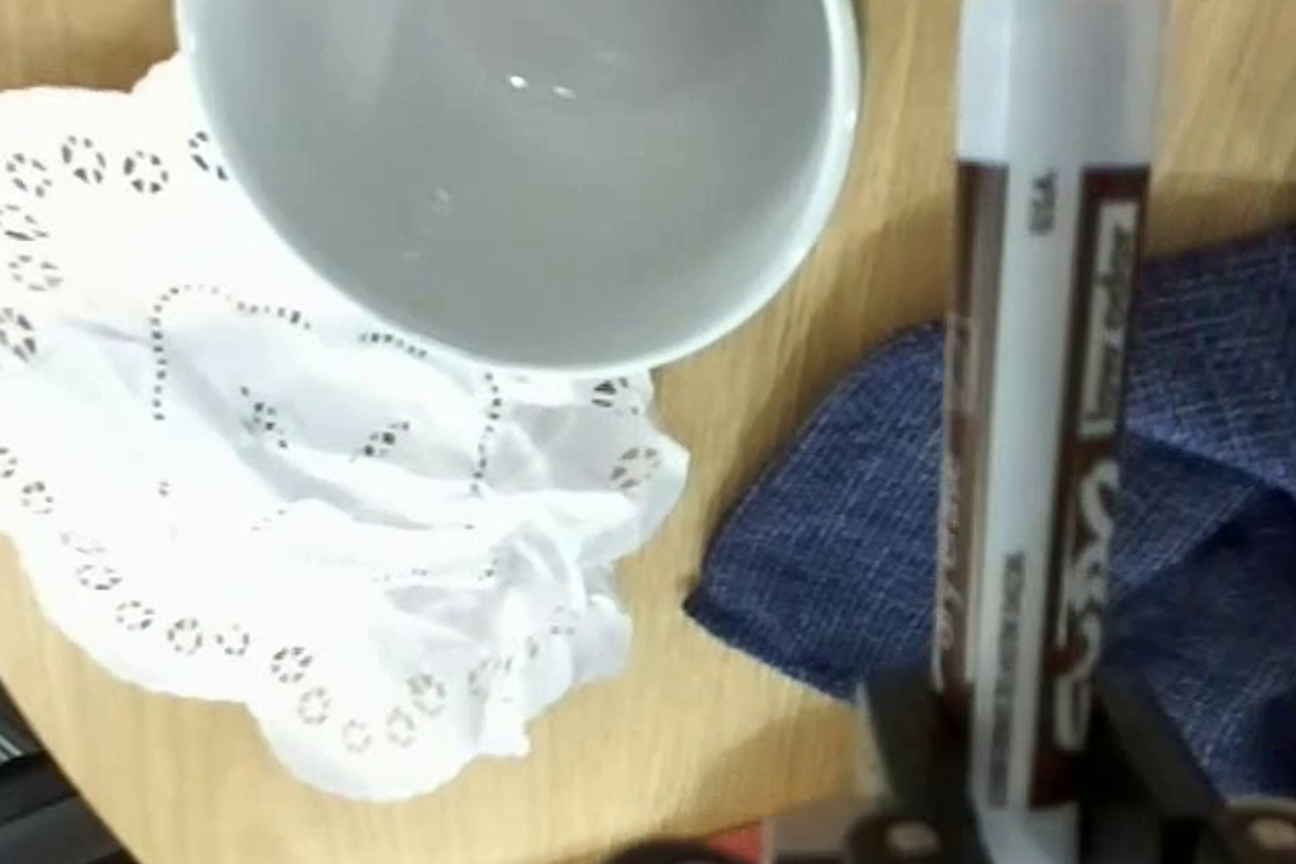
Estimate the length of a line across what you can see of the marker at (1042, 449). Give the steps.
Real size ≈ 1.6 cm
Endpoints: (942, 445), (1117, 452)
Size in pixels = sqrt((1117 - 942)^2 + (452 - 445)^2) = 175 px
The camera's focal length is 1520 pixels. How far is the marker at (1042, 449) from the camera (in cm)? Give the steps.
Distance = focal length * real size / size in pixels = 1520 * 1.6 / 175 = 13.9 cm
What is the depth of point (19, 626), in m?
0.52
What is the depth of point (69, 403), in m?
0.44
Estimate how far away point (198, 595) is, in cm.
49.0
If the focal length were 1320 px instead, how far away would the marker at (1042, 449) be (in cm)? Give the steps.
Distance = focal length * real size / size in pixels = 1320 * 1.6 / 175 = 12.1 cm
